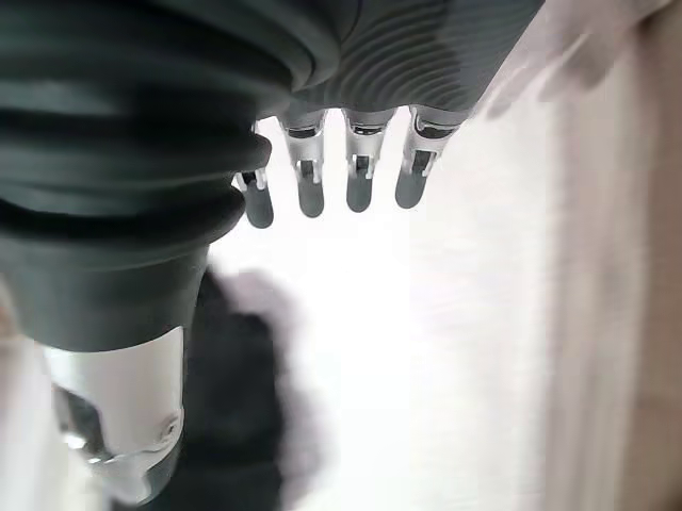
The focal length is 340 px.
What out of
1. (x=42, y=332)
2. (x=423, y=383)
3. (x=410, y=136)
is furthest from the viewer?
(x=423, y=383)

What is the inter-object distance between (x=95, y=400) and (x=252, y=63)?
0.225 feet

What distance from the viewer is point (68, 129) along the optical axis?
4.3 cm

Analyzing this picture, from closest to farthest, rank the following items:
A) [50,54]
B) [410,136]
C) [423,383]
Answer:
[50,54] → [410,136] → [423,383]

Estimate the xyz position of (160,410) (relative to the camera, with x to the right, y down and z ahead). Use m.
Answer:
(-0.037, 0.031, 0.076)

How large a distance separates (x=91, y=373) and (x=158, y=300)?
0.061 feet

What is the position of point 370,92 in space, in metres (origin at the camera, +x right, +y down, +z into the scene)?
(0.012, -0.047, 0.089)

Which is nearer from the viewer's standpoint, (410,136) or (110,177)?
(110,177)

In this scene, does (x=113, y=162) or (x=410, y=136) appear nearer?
(x=113, y=162)

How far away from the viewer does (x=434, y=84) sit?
89 mm

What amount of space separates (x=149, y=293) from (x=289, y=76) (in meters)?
0.048

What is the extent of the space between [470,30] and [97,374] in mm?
102

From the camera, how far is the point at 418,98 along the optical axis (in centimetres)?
9.4

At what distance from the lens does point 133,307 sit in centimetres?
6.2

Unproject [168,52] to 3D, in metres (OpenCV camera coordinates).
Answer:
(-0.020, -0.028, 0.043)

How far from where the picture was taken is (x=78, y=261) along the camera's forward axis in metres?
0.052

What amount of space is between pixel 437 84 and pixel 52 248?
0.092 metres

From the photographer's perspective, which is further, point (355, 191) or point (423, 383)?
point (423, 383)

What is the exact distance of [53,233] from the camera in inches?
1.93

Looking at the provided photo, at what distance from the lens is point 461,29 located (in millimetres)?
70

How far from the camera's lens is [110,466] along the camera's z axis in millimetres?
74

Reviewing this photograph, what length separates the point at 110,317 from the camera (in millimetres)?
60

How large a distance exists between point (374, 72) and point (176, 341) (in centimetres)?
7.8
